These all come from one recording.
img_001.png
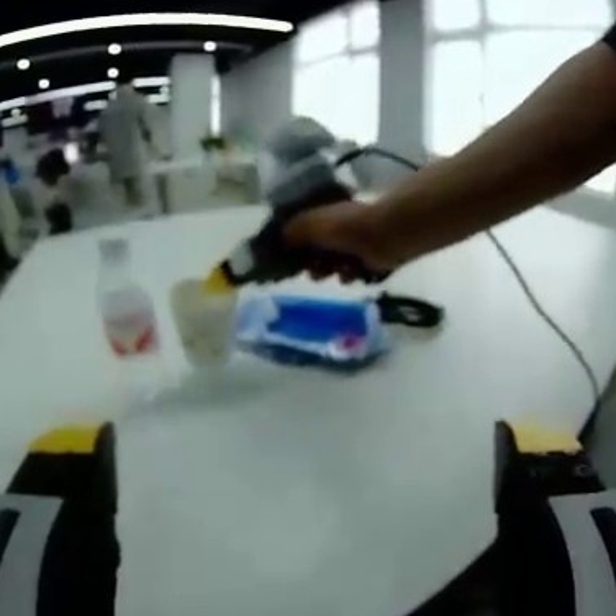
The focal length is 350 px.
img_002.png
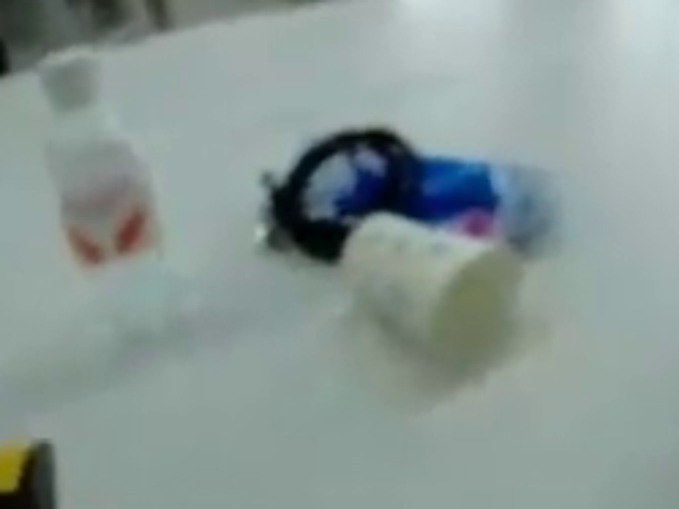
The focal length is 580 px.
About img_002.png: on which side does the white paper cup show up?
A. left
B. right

B

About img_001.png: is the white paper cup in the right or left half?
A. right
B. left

B

